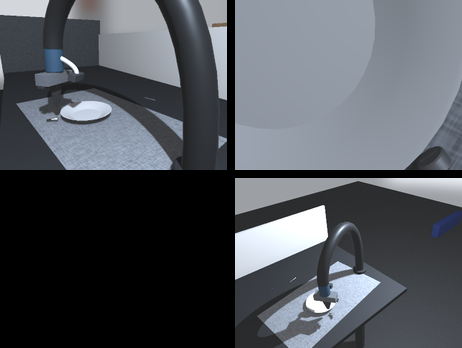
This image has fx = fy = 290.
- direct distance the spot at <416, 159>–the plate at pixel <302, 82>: 6.8 centimetres
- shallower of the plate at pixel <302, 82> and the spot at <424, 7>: The spot at <424, 7>
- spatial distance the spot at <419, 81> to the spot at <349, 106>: 3.6 centimetres
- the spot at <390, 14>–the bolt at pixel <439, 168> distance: 7.3 centimetres
